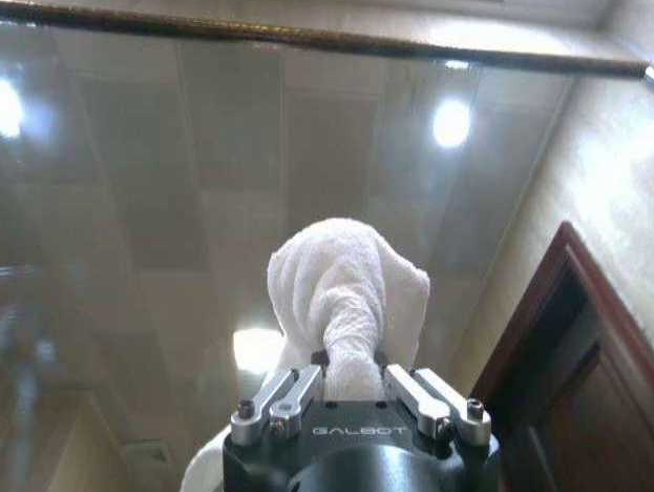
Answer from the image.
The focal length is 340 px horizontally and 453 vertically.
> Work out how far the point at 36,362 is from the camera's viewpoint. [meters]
1.525 m, roughly.
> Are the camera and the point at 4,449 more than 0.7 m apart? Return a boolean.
True
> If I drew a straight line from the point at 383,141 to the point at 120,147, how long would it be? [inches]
Approximately 31.8 in.
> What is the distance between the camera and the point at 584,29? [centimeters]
91.6 cm.
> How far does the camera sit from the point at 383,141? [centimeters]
About 108.2 cm.
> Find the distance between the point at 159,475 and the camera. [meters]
Estimated at 2.138 m.
